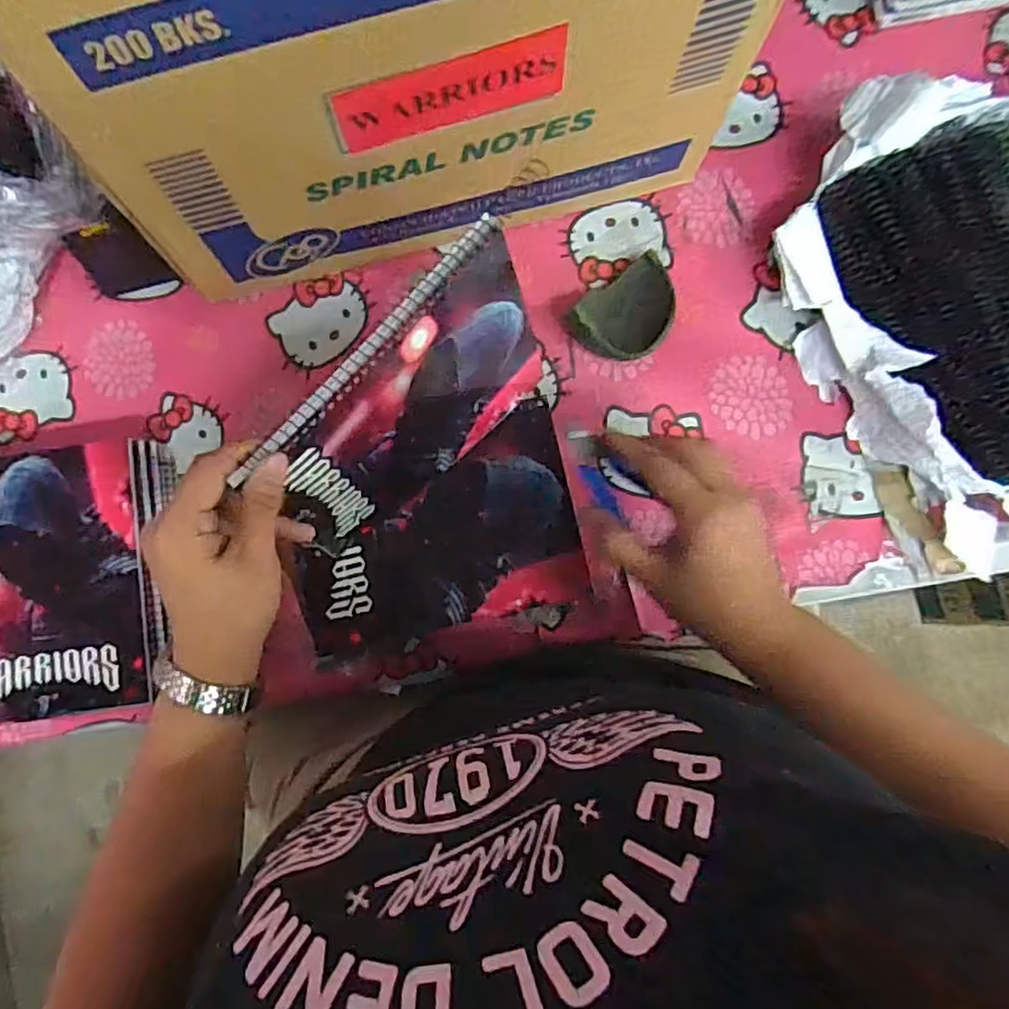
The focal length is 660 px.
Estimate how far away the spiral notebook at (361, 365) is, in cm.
41.1
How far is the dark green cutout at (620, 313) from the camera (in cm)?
52.4
